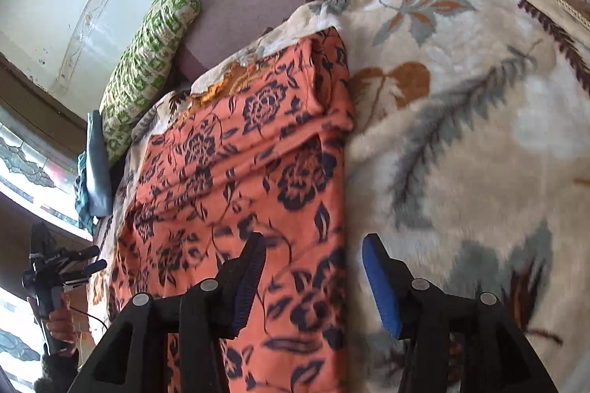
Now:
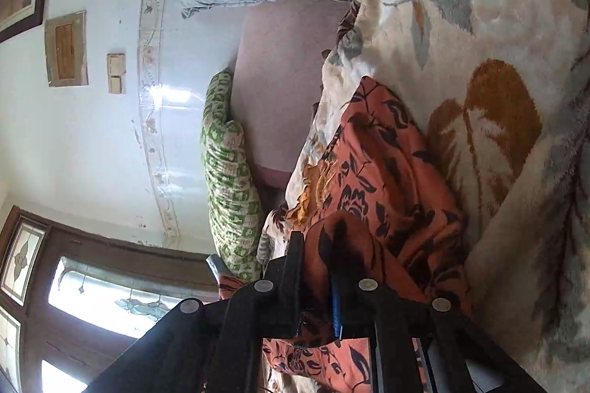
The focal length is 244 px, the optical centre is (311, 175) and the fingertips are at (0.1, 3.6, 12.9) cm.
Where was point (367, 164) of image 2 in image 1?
[308, 67]
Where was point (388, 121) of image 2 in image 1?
[331, 57]
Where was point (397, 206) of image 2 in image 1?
[313, 100]
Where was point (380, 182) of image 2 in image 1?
[309, 81]
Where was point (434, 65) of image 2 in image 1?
[383, 48]
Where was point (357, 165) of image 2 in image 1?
[294, 69]
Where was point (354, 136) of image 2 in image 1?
[308, 49]
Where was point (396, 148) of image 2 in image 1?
[327, 72]
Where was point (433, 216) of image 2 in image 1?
[336, 112]
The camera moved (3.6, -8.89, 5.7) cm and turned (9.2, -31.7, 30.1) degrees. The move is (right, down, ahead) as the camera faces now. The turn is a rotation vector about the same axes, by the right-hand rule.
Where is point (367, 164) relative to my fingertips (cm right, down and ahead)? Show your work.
In image 1: (308, 67)
Lens distortion: too large to triangulate
Depth by eye ≈ 20.1 cm
Right of the camera ≈ 4.8 cm
Down from the camera ≈ -0.9 cm
From the fingertips = (right, down, depth) - fingertips = (4.8, -0.9, 20.1) - (0.1, 3.6, 12.9) = (4.7, -4.5, 7.2) cm
Would closing now pinch that exact spot? no
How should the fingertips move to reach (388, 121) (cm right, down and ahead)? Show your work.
In image 1: (331, 57)
Lens distortion: too large to triangulate
Depth by eye ≈ 20.6 cm
Right of the camera ≈ 6.9 cm
Down from the camera ≈ -4.8 cm
From the fingertips = (right, down, depth) - fingertips = (6.9, -4.8, 20.6) - (0.1, 3.6, 12.9) = (6.8, -8.4, 7.7) cm
Would closing now pinch that exact spot? no
